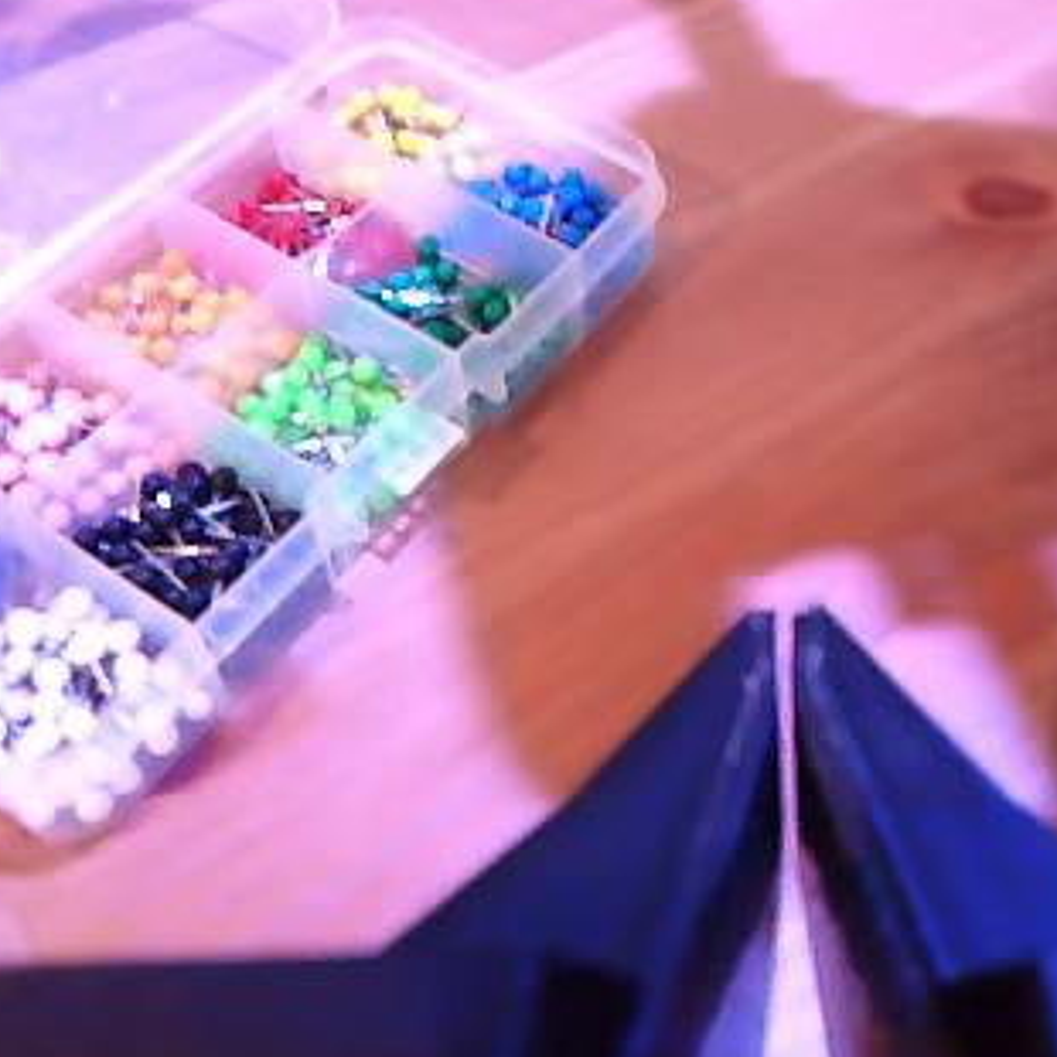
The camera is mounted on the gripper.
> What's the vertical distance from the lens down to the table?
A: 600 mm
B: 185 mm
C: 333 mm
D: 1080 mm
B
